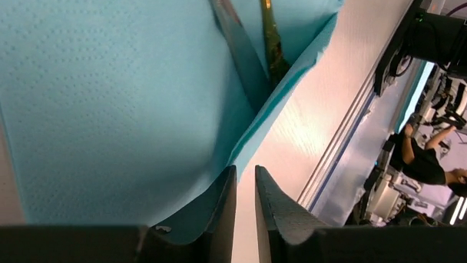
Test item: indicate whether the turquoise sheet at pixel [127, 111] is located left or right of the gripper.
left
